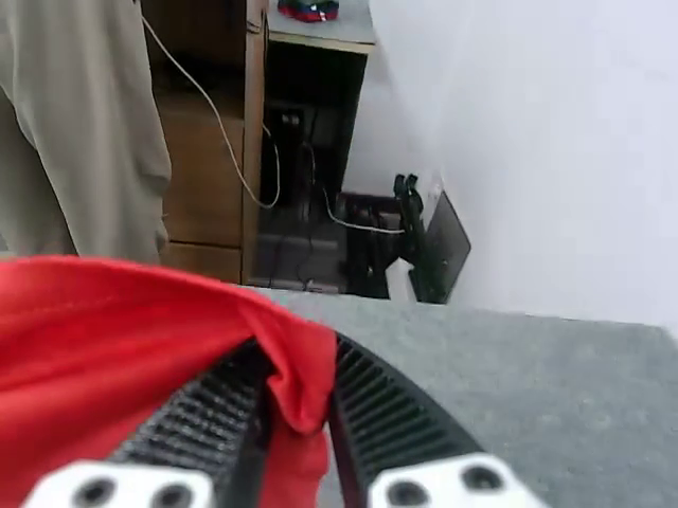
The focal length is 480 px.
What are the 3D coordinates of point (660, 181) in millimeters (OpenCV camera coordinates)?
(396, -79, 583)

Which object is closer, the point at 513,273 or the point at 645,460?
the point at 645,460

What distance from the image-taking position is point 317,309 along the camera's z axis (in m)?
0.527

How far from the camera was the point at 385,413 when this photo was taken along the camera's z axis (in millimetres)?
94

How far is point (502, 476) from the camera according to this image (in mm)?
76

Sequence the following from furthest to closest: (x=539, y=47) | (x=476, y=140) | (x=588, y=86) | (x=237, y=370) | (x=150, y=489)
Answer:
(x=476, y=140) → (x=539, y=47) → (x=588, y=86) → (x=237, y=370) → (x=150, y=489)

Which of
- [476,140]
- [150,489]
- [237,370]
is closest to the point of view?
[150,489]

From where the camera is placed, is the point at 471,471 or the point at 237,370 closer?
the point at 471,471

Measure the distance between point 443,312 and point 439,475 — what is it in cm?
47.0

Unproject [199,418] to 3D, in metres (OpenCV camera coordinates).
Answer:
(-0.025, 0.032, 0.090)

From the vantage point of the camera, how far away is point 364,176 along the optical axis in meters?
1.651

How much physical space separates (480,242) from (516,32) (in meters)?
0.423

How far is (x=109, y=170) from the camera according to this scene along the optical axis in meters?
0.713

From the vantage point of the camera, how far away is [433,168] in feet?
4.340

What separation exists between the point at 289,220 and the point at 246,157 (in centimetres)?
57.6

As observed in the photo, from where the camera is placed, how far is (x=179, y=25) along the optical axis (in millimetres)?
1145

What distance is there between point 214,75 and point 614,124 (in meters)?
0.910

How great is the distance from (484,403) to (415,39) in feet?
3.479

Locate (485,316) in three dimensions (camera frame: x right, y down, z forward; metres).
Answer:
(0.169, 0.077, 0.533)

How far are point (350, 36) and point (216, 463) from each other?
1255 millimetres

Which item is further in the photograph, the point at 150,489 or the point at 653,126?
the point at 653,126

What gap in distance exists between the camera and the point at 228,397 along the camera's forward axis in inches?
3.80

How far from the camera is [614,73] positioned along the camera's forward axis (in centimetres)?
66.6
